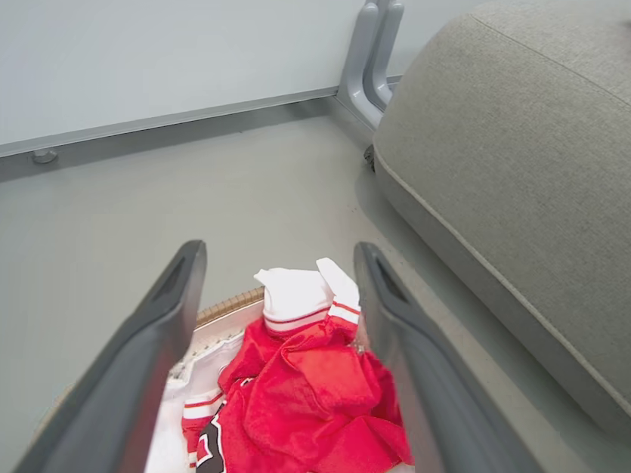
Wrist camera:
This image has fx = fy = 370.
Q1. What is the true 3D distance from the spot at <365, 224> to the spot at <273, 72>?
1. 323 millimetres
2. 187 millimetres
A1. 1.

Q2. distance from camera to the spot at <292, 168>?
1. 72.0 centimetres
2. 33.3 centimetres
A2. 1.

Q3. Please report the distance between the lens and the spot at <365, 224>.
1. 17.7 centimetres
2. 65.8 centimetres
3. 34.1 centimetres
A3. 2.

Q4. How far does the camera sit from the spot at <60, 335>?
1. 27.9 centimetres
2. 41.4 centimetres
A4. 2.

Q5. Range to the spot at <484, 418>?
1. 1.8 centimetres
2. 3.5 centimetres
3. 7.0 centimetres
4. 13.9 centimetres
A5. 3.

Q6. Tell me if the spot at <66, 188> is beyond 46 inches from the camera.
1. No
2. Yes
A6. 1.

